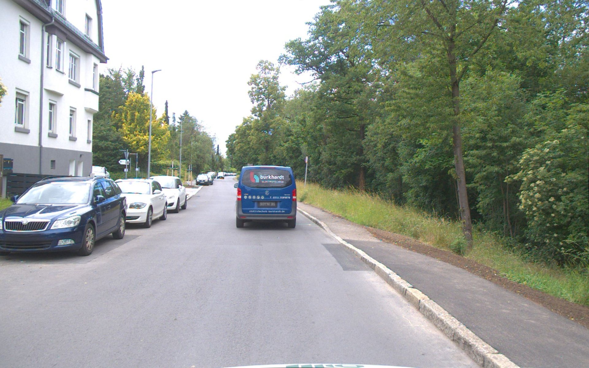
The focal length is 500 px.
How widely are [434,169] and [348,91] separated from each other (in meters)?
23.0

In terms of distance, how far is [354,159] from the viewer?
150ft

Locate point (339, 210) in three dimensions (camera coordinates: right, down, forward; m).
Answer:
(1.80, 1.27, 22.38)

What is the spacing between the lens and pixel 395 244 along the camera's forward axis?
41.2 ft

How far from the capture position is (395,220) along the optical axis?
18173 millimetres

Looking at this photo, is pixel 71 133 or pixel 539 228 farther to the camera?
pixel 71 133

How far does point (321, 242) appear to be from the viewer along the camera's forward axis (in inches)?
473

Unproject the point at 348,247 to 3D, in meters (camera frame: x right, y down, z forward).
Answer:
(1.10, 1.43, 11.18)

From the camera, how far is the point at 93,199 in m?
10.3

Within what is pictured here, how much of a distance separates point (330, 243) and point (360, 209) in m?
8.76

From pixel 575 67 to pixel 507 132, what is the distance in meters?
7.42

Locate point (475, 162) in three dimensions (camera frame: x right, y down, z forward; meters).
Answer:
(7.40, -0.74, 20.86)

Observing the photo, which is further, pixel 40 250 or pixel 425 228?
pixel 425 228

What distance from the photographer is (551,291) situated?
6.90 m

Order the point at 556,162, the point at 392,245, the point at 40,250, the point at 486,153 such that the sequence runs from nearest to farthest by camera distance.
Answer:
the point at 40,250 < the point at 392,245 < the point at 556,162 < the point at 486,153

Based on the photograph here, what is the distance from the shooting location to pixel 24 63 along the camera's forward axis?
2432cm

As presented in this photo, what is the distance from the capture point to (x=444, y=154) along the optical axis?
25971 millimetres

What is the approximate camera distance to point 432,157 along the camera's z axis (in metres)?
25.9

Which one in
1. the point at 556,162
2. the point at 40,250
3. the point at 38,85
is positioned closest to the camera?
the point at 40,250

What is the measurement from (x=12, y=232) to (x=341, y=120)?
140ft

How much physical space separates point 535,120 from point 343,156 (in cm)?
2619

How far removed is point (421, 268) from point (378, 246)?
3.27 meters

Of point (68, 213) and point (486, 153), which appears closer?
point (68, 213)
